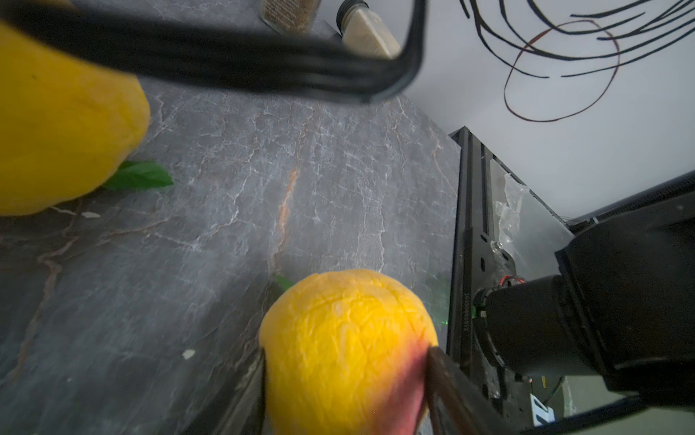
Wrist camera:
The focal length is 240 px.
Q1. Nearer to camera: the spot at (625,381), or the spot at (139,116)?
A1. spot at (139,116)

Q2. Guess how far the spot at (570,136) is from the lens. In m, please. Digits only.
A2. 0.365

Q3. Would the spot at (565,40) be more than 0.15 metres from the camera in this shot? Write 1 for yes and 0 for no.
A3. 1

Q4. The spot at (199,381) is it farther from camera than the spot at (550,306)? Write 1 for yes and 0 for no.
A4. 0

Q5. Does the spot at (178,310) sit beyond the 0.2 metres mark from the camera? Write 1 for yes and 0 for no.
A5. 0

